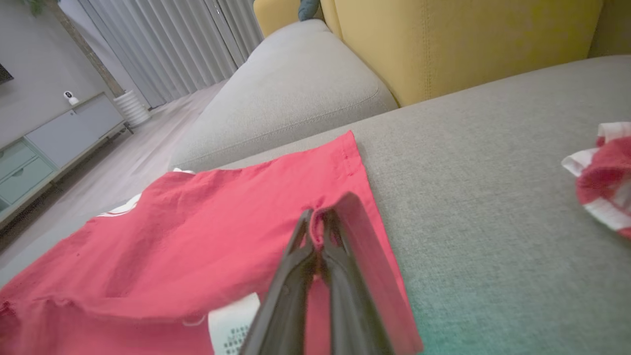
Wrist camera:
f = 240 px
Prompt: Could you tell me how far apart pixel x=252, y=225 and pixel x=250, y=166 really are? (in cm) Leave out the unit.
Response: 10.7

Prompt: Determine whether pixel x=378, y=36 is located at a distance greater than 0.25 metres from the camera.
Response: yes

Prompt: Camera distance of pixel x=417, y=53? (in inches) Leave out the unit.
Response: 16.0

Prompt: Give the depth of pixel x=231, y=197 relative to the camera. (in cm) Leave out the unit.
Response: 25.6

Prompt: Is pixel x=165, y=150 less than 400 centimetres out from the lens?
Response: yes

